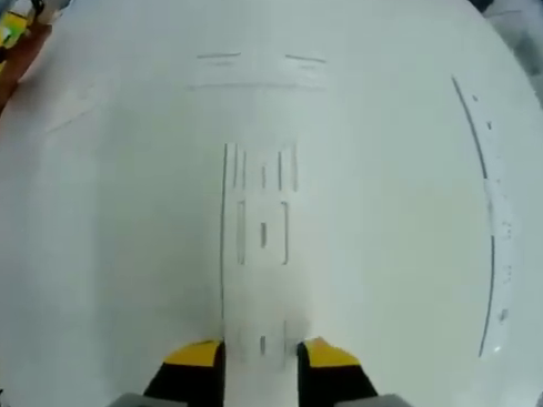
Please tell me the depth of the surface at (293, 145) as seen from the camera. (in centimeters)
Around 13.4 cm.

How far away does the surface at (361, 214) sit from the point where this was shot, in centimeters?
The surface at (361, 214) sits about 12.9 cm away.

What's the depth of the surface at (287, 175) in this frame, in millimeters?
I'd say 130 mm.

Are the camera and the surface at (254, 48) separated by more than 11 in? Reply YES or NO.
NO.

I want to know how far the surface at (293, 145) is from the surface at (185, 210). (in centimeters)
Straight line: 7.1 cm.

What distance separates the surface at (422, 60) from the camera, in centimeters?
About 17.1 cm from the camera.

